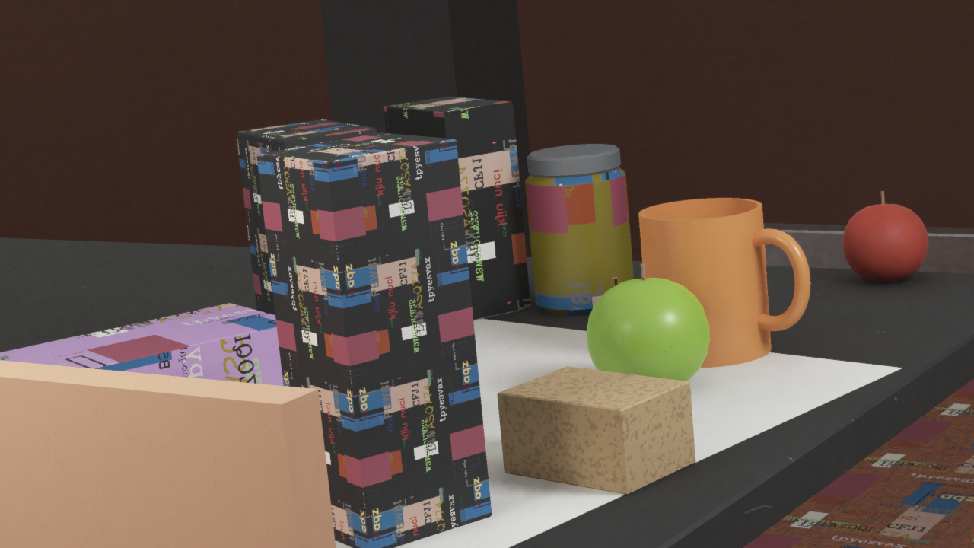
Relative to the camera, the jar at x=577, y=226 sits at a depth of 1.38m.
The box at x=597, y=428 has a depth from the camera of 0.98m.
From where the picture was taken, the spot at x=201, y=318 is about 1.21m away.
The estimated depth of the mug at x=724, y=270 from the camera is 1.20m.
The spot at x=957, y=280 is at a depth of 1.40m.
